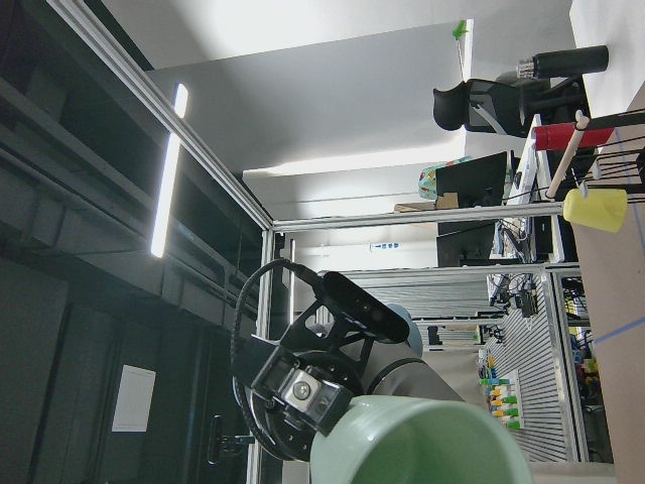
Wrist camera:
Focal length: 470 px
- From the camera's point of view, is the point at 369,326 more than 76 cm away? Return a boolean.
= false
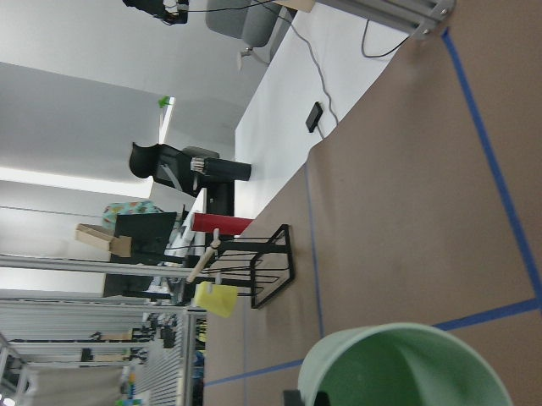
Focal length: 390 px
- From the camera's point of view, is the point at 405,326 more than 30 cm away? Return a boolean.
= false
